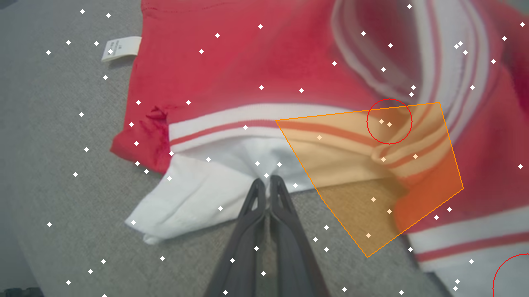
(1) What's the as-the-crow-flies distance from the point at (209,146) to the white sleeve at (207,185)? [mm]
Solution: 20 mm
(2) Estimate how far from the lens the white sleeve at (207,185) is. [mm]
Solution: 104 mm
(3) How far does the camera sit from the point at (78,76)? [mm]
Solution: 174 mm
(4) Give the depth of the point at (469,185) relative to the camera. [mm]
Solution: 77 mm
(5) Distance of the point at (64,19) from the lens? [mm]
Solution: 228 mm
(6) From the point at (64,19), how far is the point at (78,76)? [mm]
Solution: 133 mm
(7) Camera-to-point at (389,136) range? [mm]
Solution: 92 mm
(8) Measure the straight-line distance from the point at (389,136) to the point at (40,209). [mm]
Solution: 222 mm
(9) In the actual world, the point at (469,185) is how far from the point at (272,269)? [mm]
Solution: 89 mm
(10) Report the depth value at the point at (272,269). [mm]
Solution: 97 mm
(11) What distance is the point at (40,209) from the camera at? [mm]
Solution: 136 mm
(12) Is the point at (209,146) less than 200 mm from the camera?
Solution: yes
